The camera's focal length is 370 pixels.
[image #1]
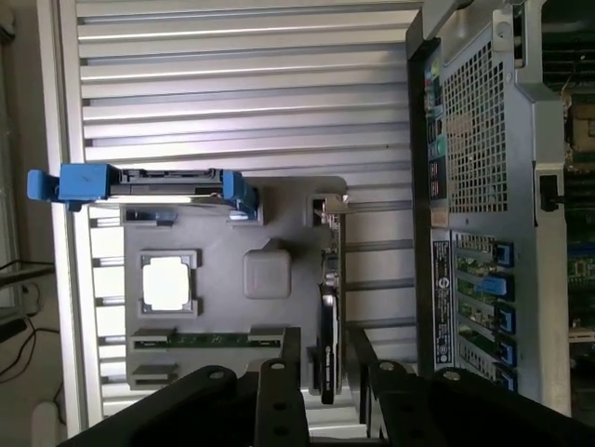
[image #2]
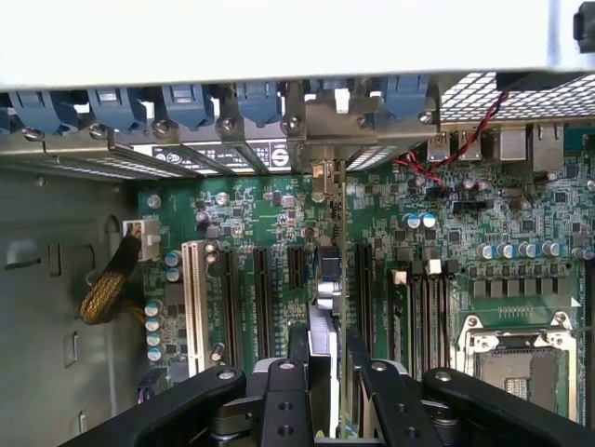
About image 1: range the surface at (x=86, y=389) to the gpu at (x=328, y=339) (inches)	10.5
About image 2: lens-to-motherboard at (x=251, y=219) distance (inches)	8.8
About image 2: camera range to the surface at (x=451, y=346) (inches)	8.9
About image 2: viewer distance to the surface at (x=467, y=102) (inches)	5.8
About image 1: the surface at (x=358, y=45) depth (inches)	14.3
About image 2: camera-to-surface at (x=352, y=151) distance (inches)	5.5
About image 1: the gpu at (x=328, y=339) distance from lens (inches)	11.4
